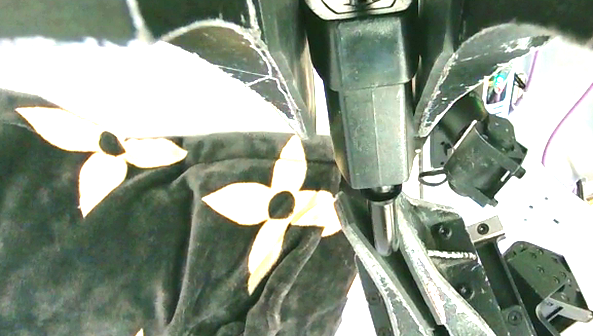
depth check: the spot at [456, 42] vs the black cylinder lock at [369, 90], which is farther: black cylinder lock at [369, 90]
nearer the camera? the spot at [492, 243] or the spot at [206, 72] spot at [492, 243]
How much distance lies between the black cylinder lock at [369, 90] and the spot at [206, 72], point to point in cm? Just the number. 41.4
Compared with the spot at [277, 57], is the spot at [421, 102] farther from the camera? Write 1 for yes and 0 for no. 1
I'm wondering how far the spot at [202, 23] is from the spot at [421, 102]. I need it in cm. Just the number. 7.5
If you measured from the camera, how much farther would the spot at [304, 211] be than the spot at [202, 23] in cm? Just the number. 44.5
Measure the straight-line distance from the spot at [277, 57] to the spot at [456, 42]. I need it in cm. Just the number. 3.3
